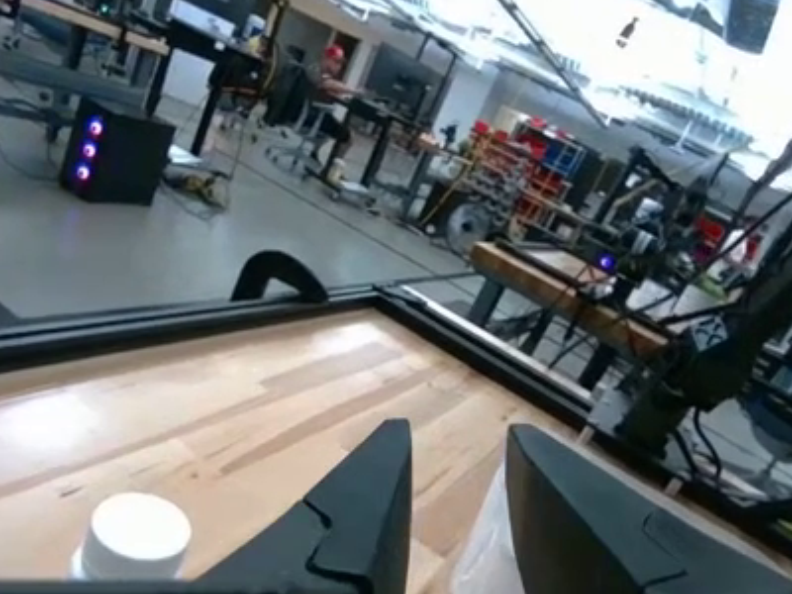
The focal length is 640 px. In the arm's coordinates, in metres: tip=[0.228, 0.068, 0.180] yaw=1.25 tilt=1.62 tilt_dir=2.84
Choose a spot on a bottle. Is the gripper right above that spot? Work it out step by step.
Bottle: at (133, 549)
Spot straight below the gripper: below the picture
Offset right in the picture ≈ -0.064 m
Offset up in the picture ≈ 0.101 m
Picture right, in the arm's axes = (cos(yaw), sin(yaw)) = (cos(1.25), sin(1.25)) = (0.315, 0.949)
Picture up, in the arm's axes = (-sin(yaw), cos(yaw)) = (-0.949, 0.315)
Move = offset right × picture right + offset up × picture up = -0.064 × (0.315, 0.949) + 0.101 × (-0.949, 0.315) = (-0.116, -0.029) m
Target = tip + move = (0.228, 0.068) + (-0.116, -0.029) = (0.112, 0.039) m
Distance to move = √((-0.116)² + (-0.029)²) = 0.120 m
Lined up (within 0.02 m)? 0.120 ≥ 0.02, so no
